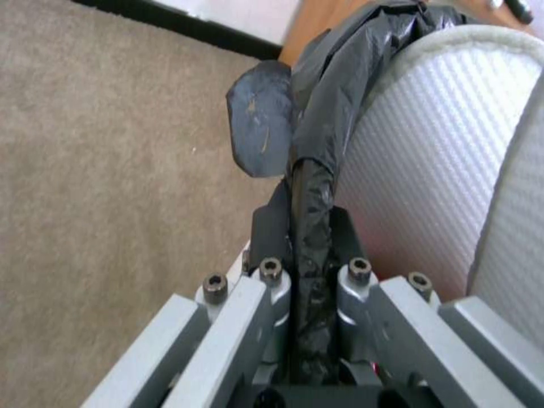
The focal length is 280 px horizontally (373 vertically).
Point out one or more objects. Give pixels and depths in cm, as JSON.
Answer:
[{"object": "white slipper", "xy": [431, 170], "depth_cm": 13.9}, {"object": "black bag", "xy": [334, 85], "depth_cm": 11.2}]

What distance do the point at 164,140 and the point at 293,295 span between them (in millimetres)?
580

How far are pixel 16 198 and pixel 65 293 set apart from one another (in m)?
0.145

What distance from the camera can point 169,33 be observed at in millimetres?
727

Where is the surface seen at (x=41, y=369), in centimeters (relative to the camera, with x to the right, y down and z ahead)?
(-32.2, 17.5, 38.1)

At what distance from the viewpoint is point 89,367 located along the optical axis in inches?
15.97

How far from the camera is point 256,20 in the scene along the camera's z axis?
764 millimetres

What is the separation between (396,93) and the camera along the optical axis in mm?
131

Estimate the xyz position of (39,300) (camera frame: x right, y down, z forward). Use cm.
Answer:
(-34.6, 10.9, 40.7)

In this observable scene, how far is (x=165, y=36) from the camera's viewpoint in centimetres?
71.8

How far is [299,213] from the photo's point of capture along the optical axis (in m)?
0.100

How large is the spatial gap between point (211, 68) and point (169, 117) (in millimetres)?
187

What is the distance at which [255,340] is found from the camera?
0.075m

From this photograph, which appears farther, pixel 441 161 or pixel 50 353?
pixel 50 353

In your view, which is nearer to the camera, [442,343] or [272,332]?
[442,343]

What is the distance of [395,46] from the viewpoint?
0.415 ft

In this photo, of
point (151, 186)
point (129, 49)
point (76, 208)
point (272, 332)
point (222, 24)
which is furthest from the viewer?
point (222, 24)

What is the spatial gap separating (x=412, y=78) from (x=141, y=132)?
0.578 metres
